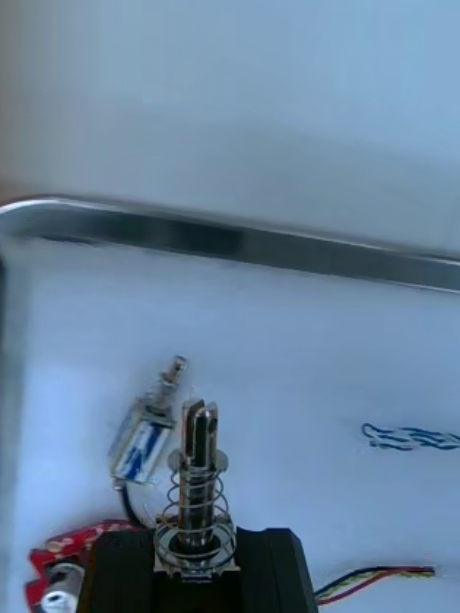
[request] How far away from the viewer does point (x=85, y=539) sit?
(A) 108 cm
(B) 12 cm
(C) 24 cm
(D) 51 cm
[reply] C
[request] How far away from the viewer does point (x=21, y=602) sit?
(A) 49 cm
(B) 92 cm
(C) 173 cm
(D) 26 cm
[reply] D
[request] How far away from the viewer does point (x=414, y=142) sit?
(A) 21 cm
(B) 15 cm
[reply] A
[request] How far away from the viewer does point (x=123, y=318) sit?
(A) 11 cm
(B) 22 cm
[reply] B
